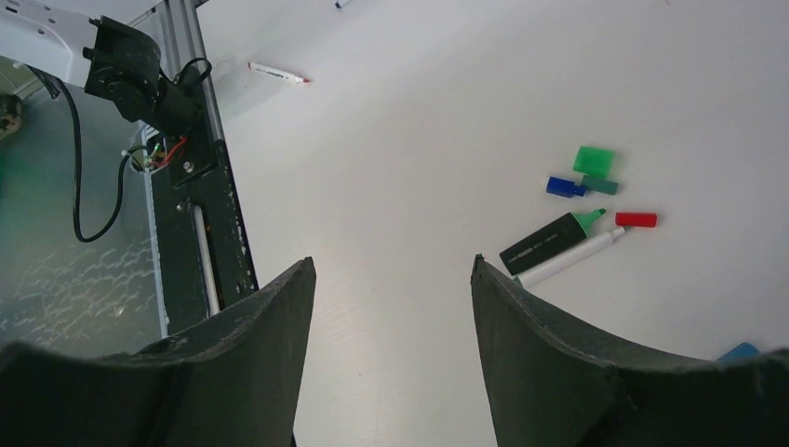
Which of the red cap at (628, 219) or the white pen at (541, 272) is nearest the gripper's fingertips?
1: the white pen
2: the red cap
1
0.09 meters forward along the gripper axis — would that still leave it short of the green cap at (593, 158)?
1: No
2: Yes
2
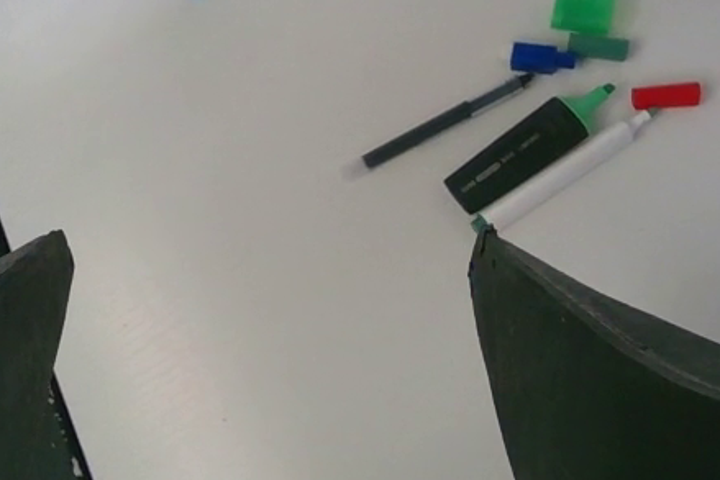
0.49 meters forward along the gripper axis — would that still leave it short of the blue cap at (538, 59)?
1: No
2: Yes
1
